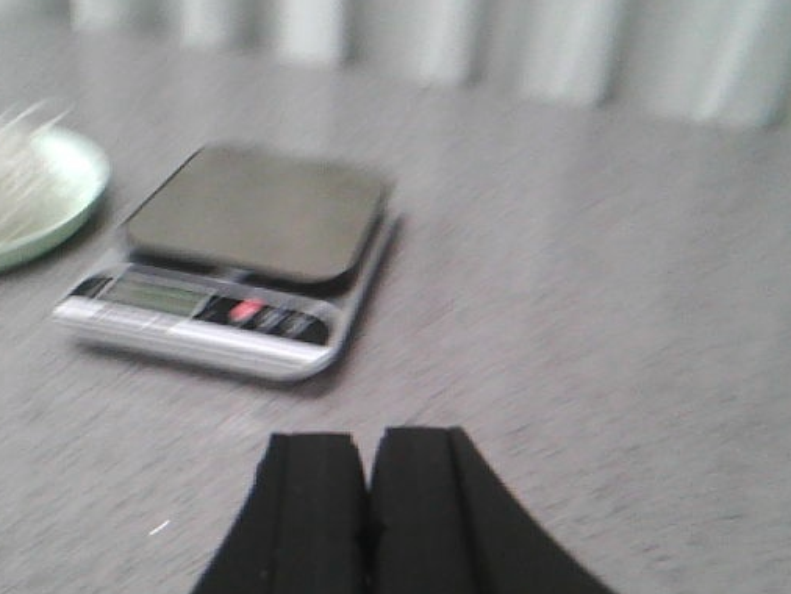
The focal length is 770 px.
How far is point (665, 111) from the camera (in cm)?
74.8
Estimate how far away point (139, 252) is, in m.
0.42
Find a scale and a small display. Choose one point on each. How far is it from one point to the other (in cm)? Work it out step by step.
Scale: pixel (241, 271), depth ≈ 41.2 cm
Small display: pixel (130, 291), depth ≈ 40.8 cm
Offset in the image plane ≈ 5.9 cm
Depth offset = 41.2 - 40.8 = 0.4 cm
Distance = sqrt(offset in the image plane^2 + depth offset^2) = sqrt(5.9^2 + 0.4^2) = 5.9 cm
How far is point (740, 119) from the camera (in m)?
0.73
